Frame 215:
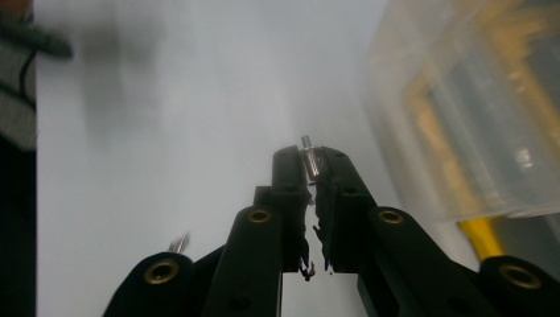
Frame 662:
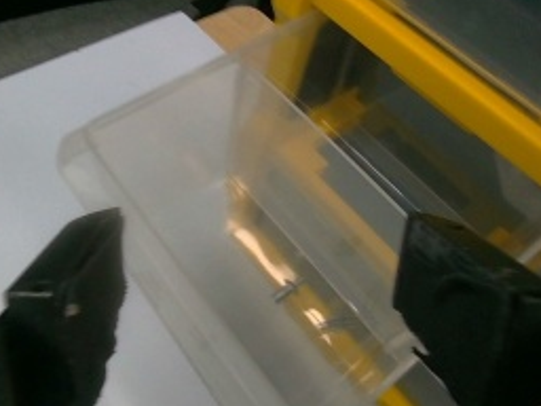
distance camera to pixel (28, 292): 6 cm
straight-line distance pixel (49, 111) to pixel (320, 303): 28 cm
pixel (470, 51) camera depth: 16 cm
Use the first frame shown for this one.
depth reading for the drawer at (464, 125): 24 cm
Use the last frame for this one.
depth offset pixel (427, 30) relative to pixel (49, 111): -23 cm
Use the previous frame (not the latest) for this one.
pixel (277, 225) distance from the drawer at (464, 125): 23 cm
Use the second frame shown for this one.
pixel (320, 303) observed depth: 31 cm
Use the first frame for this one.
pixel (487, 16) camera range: 19 cm
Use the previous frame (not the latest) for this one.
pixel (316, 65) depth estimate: 33 cm
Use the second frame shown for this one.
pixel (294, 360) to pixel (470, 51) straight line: 22 cm
